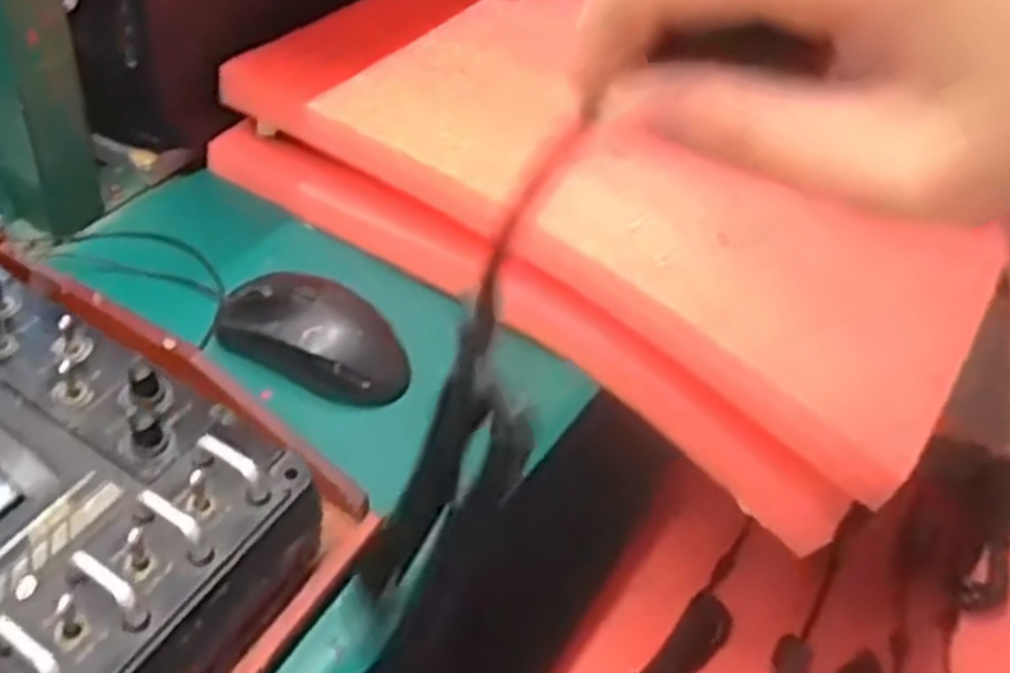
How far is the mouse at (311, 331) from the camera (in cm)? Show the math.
Edge pixels: (226, 294), (409, 385)
Actual span ≈ 11.2 cm
Span in the image = √((409 − 226)² + (385 − 294)²) = 204 px
Focal length ≈ 980 px
Distance from the camera = focal length × actual span / span in the image = 980 × 11.2 / 204 = 53.8 cm
